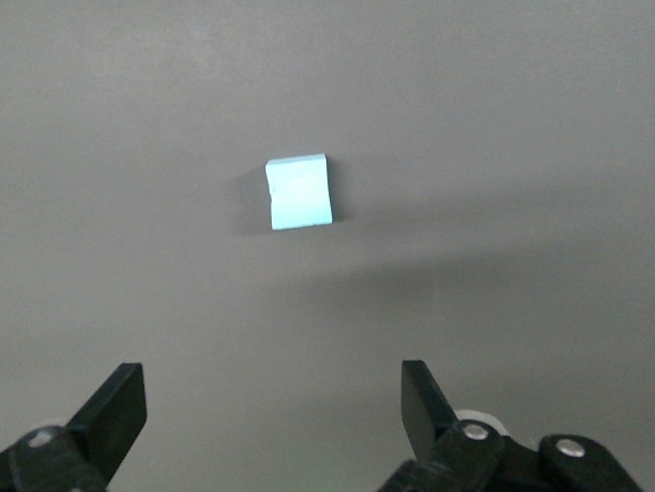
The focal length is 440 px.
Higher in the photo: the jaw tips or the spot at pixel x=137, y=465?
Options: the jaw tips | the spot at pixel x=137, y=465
the jaw tips
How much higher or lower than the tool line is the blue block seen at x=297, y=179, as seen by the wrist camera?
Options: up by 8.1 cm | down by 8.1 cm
up by 8.1 cm
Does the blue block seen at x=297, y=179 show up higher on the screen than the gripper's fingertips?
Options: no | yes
yes
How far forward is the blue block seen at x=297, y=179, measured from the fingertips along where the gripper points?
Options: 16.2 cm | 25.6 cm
25.6 cm
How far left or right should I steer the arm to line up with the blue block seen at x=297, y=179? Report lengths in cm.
right by 0.5 cm
